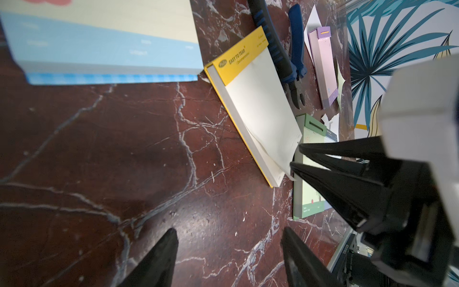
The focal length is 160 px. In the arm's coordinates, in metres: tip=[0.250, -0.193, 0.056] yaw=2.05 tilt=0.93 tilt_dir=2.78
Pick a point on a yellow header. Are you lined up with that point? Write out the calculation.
Yellow header: at (230, 64)
Spot straight below the gripper: (190, 216)
Error right in the picture ~ 0.025 m
Error up in the picture ~ 0.119 m
Picture right, in the arm's axes = (cos(yaw), sin(yaw)) = (cos(2.05), sin(2.05)) = (-0.461, 0.887)
Picture up, in the arm's axes = (-sin(yaw), cos(yaw)) = (-0.887, -0.461)
Move = error right * picture right + error up * picture up = 0.025 * (-0.461, 0.887) + 0.119 * (-0.887, -0.461) = (-0.117, -0.033) m
Goal = tip + move = (0.250, -0.193) + (-0.117, -0.033) = (0.133, -0.226) m
Distance to move = sqrt((-0.117)**2 + (-0.033)**2) = 0.122 m
Lined up (within 0.02 m)? 0.122 >= 0.02, so no
